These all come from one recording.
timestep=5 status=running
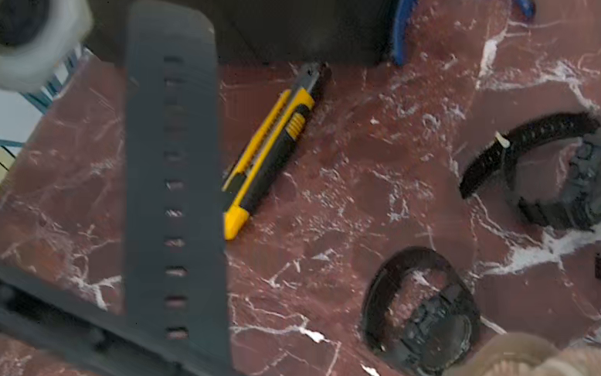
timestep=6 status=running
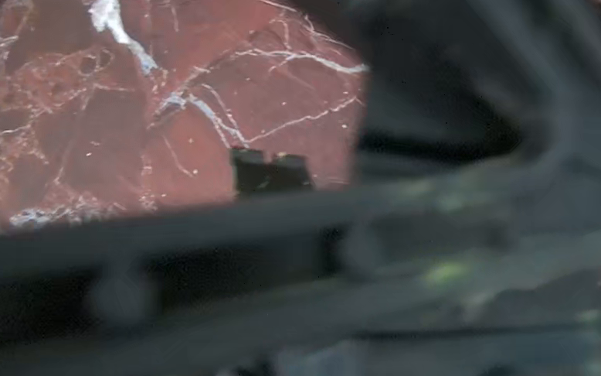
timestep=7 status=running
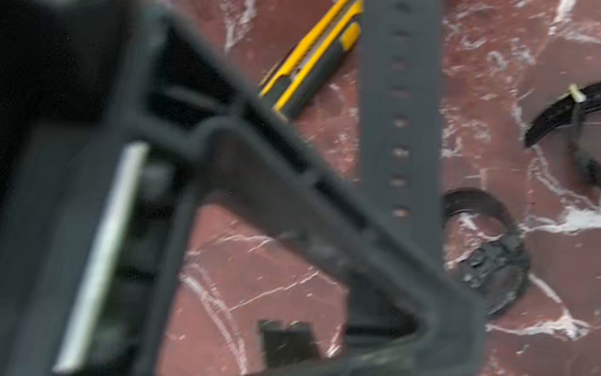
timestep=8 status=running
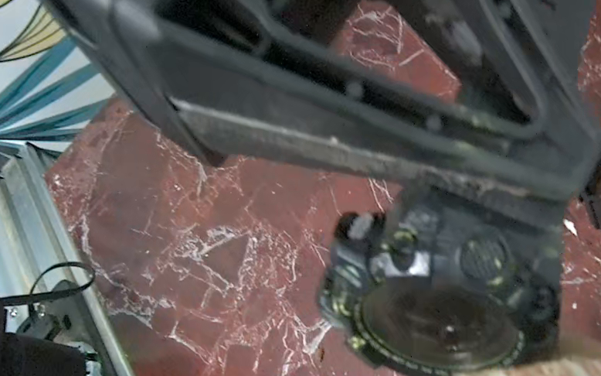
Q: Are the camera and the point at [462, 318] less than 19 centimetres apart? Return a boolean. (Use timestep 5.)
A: False
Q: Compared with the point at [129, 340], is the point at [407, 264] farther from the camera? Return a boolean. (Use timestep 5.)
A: True
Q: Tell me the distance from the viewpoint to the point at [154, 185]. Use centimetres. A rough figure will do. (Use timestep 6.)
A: ~34 centimetres.
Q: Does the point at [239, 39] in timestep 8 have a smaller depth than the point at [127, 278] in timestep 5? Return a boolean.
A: True
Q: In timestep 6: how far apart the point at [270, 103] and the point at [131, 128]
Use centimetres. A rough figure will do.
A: ~9 centimetres.
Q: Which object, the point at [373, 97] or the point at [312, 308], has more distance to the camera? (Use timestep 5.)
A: The point at [373, 97].
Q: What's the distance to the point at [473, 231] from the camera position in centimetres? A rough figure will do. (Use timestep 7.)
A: ~33 centimetres.
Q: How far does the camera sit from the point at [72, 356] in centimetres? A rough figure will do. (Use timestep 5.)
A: ~10 centimetres.
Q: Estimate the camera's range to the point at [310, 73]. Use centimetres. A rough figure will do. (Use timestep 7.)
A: ~41 centimetres.
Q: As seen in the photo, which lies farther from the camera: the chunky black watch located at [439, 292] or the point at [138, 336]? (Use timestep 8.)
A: The point at [138, 336].
